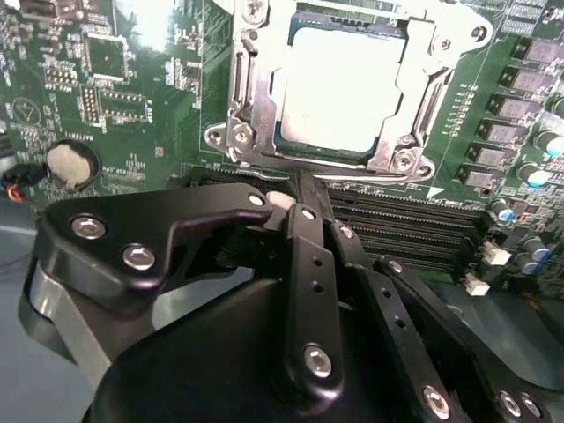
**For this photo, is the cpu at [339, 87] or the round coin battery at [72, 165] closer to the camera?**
cpu

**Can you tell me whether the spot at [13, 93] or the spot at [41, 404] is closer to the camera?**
spot at [41, 404]

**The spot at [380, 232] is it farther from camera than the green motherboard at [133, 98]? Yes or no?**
Yes.

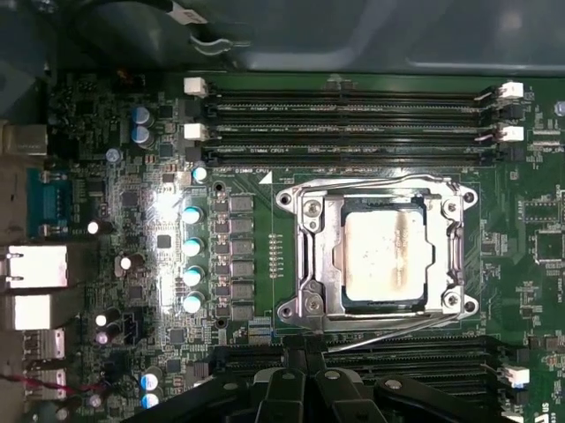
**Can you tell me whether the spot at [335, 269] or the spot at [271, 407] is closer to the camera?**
spot at [271, 407]

